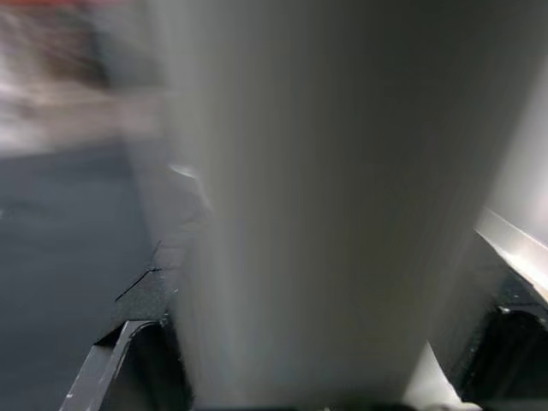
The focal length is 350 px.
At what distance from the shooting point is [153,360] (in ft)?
0.207

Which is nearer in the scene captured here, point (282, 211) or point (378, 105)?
point (378, 105)

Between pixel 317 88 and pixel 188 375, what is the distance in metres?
0.060

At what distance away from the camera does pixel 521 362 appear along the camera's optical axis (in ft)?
0.200

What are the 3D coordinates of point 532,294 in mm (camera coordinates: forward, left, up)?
(65, -49, -18)

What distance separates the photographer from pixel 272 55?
0.039 m

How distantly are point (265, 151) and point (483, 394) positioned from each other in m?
0.059

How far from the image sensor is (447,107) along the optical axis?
0.056 metres

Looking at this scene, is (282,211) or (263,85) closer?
(263,85)

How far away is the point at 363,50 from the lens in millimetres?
40

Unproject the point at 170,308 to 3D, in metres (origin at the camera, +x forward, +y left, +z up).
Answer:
(0.064, 0.019, -0.020)

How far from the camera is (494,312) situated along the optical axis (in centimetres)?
6.4

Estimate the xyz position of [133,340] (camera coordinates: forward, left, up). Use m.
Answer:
(0.059, 0.024, -0.024)

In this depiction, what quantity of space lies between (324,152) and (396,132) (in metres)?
0.011

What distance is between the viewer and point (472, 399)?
0.062 metres

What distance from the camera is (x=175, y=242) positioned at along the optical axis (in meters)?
0.077

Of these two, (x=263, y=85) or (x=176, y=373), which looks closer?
(x=263, y=85)

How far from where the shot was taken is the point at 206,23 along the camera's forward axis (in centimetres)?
3.9

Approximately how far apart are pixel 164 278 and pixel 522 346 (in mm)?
68
